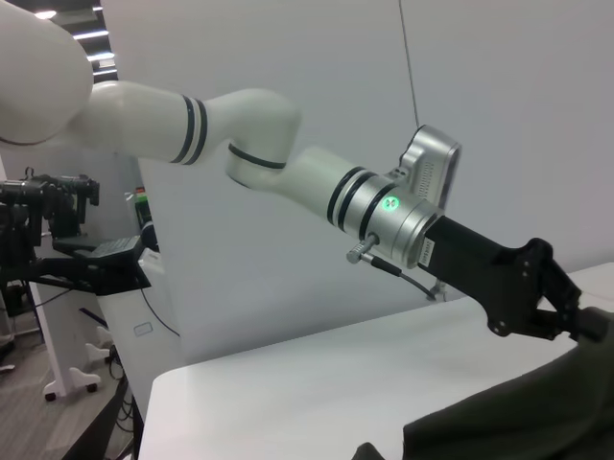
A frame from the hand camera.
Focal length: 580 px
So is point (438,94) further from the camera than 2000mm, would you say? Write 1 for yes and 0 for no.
0
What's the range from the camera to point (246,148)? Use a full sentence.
Point (246,148) has a depth from the camera of 540mm.
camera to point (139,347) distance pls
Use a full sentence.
From where the picture was taken, point (139,347) is about 1653mm away.
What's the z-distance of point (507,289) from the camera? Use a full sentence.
Point (507,289) sits 452mm from the camera.
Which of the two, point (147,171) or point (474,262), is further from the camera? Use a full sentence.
Of the two, point (147,171) and point (474,262), the farther is point (147,171).
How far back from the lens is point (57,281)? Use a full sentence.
Point (57,281) is at a depth of 1521mm.
